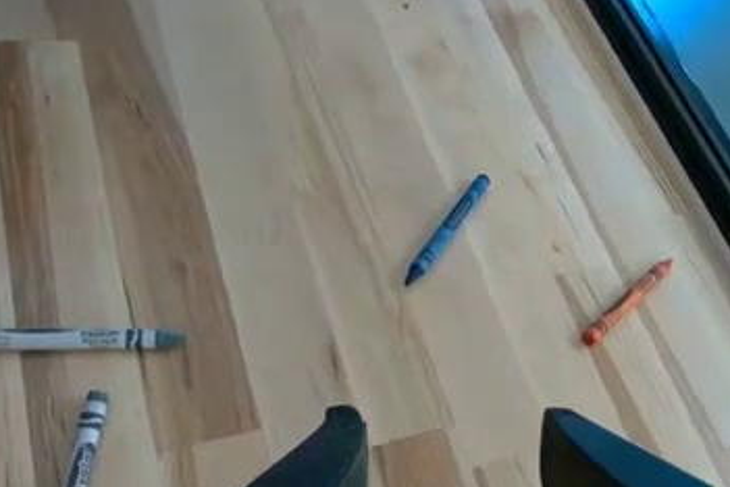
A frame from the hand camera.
To move the blue crayon at (441, 238) onto the spot of the reddish-orange crayon at (631, 300) by the shortest path, which way does it go in the image, left or right?
Right.
Suppose wrapping paper unrolled sideways across the frame reached the reddish-orange crayon at (631, 300) first and the blue crayon at (441, 238) second. Which edge, left or right, did it start at?
Right.
